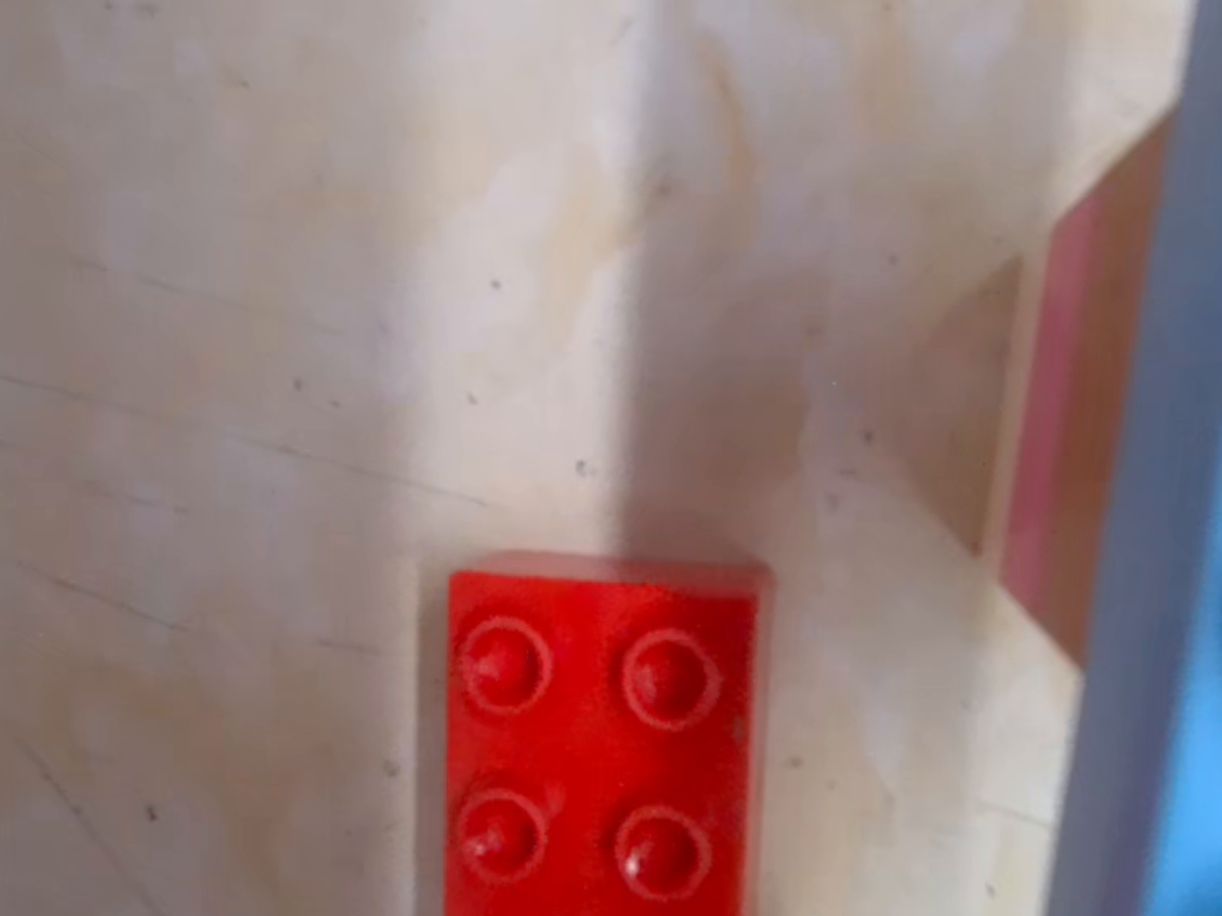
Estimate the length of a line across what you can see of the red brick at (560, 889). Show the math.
Actual size ≈ 3.2 cm
Opposite edges: (442, 883), (746, 900)
Apparent size = √((746 − 442)² + (900 − 883)²) = 304 px
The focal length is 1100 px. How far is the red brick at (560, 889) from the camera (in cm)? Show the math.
Depth = focal length × actual size / apparent size = 1100 × 3.2 / 304 = 11.6 cm
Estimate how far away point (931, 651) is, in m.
0.123
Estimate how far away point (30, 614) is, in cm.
14.1
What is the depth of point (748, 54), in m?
0.118
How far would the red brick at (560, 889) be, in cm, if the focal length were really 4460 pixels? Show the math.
Depth = focal length × actual size / apparent size = 4460 × 3.2 / 304 = 46.9 cm
